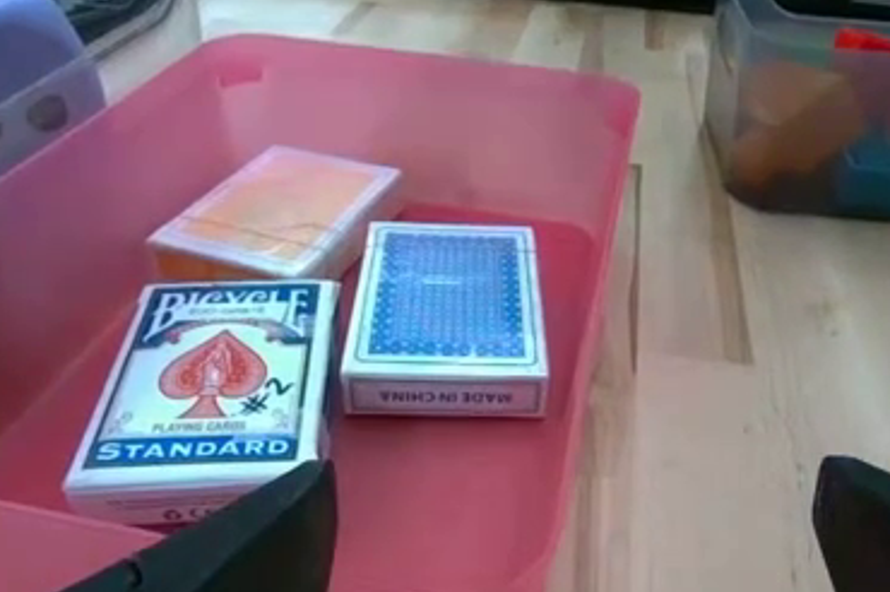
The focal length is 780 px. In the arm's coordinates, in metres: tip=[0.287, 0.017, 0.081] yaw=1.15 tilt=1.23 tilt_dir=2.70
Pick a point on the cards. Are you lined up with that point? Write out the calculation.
Cards: pixel (438, 316)
Spot straight below the gripper: below the image
Error right in the image: about -0.032 m
Error up in the image: about 0.142 m
Image right, in the arm's axes = (cos(yaw), sin(yaw)) = (cos(1.15), sin(1.15)) = (0.408, 0.913)
Image up, in the arm's axes = (-sin(yaw), cos(yaw)) = (-0.913, 0.408)
Move = error right * image right + error up * image up = -0.032 * (0.408, 0.913) + 0.142 * (-0.913, 0.408) = (-0.143, 0.029) m
New position = tip + move = (0.287, 0.017) + (-0.143, 0.029) = (0.144, 0.046) m
Length of the move = sqrt((-0.143)^2 + 0.029^2) = 0.146 m
Lined up (within 0.02 m)? 0.146 >= 0.02, so no
